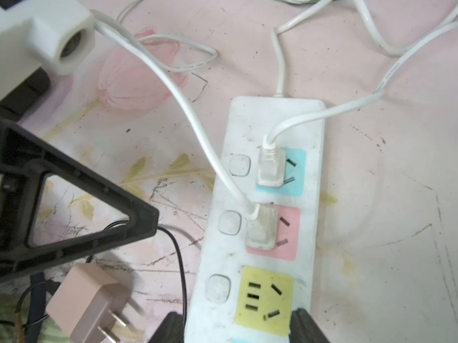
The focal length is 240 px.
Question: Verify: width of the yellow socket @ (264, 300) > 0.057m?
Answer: No.

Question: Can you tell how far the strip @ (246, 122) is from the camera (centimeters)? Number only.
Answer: 20.2

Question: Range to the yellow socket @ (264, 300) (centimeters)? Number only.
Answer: 15.9

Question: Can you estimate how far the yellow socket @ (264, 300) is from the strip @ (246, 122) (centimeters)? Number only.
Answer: 12.7

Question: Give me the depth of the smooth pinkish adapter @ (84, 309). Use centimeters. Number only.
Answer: 18.1

